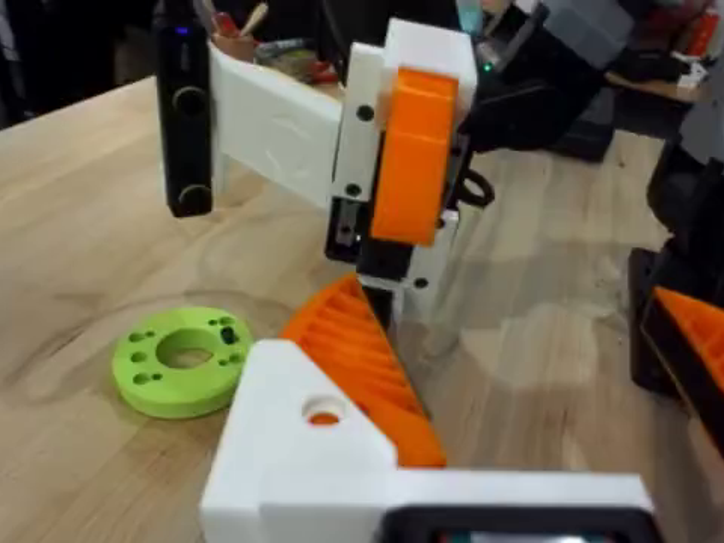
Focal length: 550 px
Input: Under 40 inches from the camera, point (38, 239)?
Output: yes
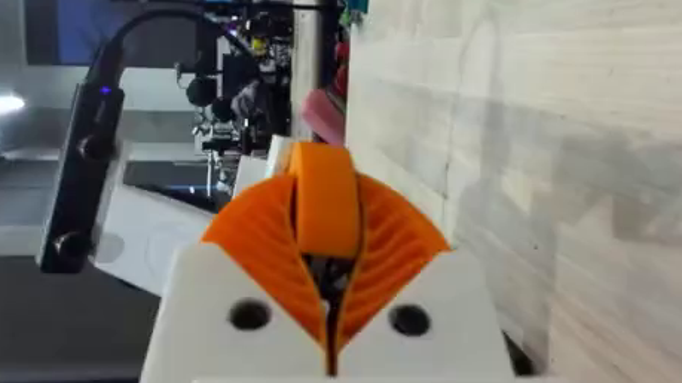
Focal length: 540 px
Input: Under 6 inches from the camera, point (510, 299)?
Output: no
